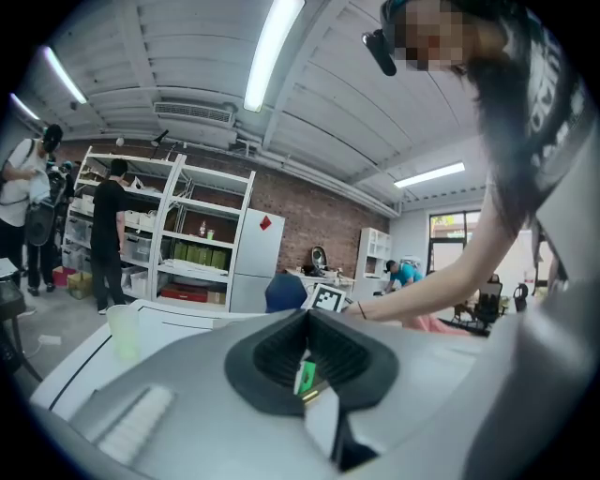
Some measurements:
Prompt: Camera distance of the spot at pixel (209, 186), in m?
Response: About 1.94m

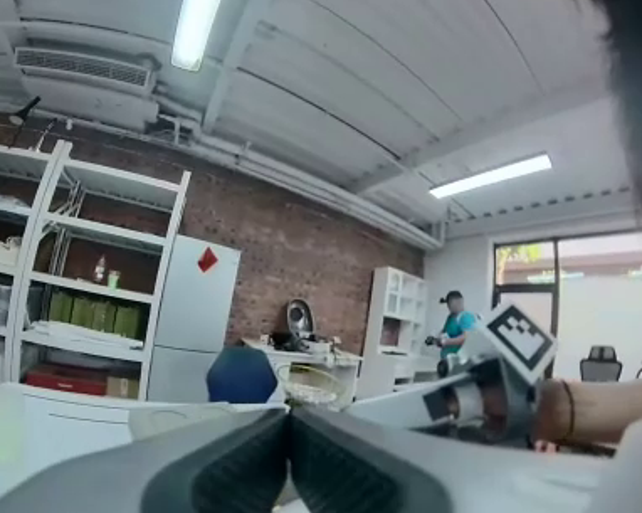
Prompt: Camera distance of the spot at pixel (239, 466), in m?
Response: About 0.06m

